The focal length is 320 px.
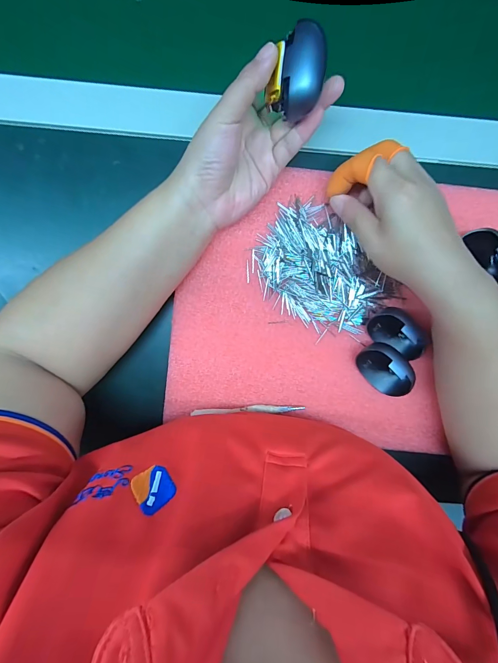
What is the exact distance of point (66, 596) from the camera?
0.137 m

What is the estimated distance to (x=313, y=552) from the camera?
184mm

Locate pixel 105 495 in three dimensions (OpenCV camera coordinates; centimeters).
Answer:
(-8.0, 9.2, 17.8)

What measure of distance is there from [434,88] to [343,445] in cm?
160.6

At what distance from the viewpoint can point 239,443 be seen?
0.234m

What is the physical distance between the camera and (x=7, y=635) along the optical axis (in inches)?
4.75

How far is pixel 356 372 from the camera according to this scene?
318mm

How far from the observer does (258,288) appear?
0.308 metres

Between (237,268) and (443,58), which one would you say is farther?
(443,58)

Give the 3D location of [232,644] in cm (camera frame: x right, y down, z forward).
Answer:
(-0.7, 14.4, 14.7)

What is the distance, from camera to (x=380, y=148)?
0.844 ft

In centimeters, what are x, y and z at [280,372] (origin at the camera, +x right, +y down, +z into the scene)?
(3.2, 4.1, 31.7)

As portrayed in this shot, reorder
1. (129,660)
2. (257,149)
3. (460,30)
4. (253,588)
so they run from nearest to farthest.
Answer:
(129,660)
(253,588)
(257,149)
(460,30)

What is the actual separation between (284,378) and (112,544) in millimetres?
198

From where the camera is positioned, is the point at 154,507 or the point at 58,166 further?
the point at 58,166

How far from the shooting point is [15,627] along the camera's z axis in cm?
12.3

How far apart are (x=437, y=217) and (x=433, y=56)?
1.461m

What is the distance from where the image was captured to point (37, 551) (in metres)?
0.149

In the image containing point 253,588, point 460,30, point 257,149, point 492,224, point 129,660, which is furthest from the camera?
point 460,30

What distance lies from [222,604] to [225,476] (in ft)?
0.222

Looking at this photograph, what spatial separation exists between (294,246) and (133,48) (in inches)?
34.90

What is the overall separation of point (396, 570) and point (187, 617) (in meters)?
0.110

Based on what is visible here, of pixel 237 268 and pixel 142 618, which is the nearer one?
pixel 142 618
